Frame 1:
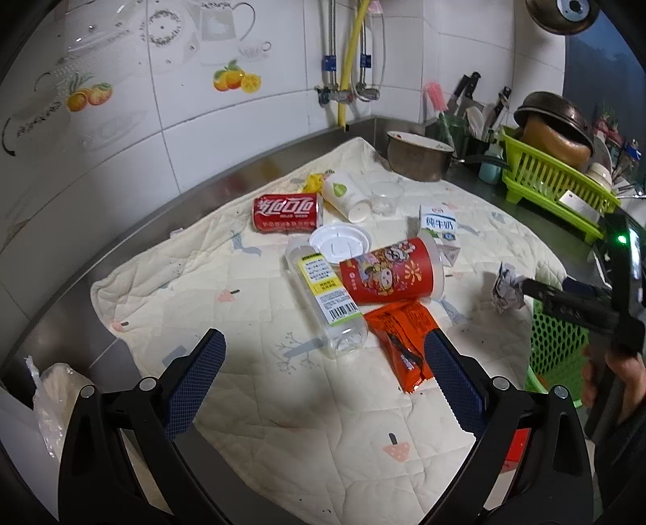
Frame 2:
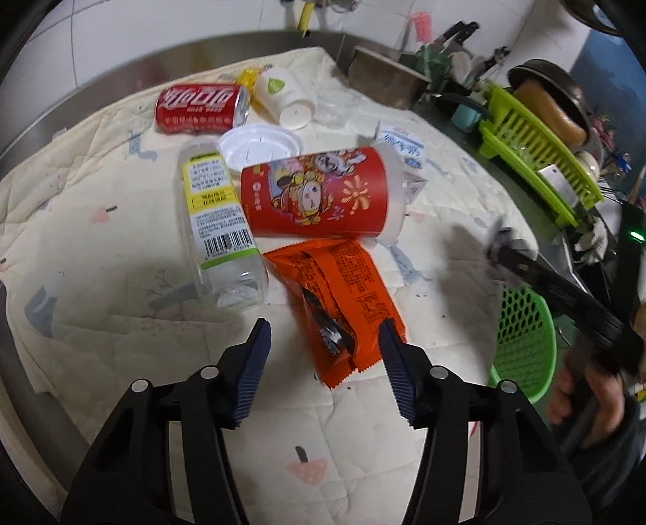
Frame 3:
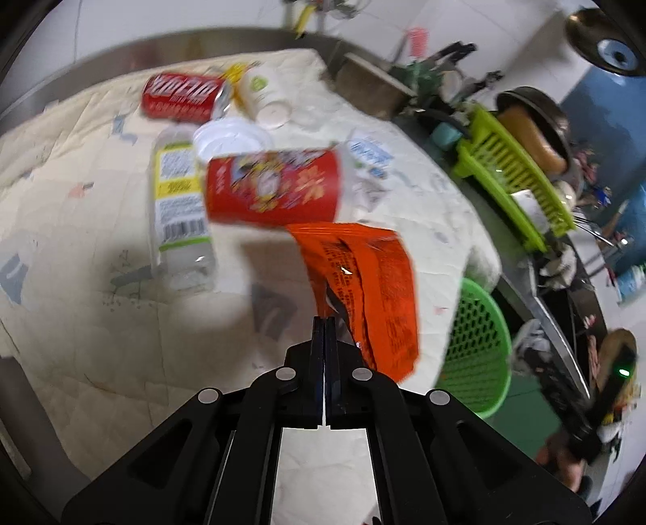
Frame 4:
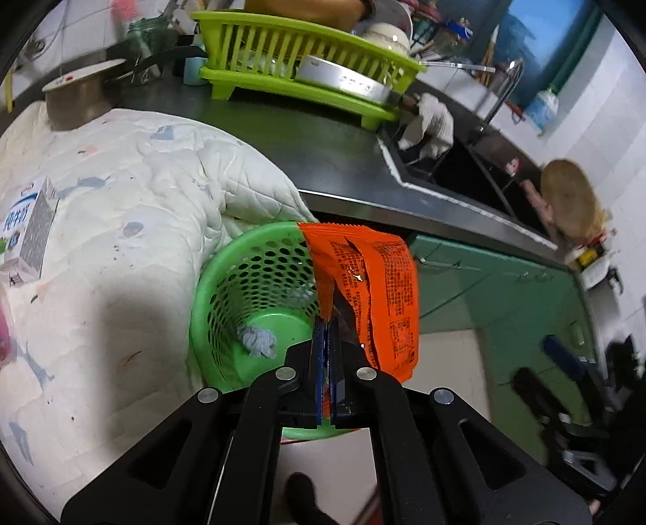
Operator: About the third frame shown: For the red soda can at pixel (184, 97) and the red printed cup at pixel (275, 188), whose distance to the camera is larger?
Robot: My answer is the red soda can.
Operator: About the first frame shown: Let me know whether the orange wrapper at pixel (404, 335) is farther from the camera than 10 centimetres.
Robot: yes
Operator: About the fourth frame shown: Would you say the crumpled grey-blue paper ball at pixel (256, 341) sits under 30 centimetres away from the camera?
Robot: no
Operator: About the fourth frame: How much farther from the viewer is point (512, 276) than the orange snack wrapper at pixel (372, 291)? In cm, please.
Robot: It's 47.3 centimetres farther away.
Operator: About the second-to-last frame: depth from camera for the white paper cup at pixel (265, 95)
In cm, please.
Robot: 25.3 centimetres.
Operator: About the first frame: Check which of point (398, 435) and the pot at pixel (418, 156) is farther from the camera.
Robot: The pot at pixel (418, 156), I'd say.
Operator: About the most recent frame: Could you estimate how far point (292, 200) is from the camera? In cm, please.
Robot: Roughly 29.1 centimetres.
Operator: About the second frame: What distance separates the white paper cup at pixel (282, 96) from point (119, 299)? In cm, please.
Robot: approx 27.8 centimetres
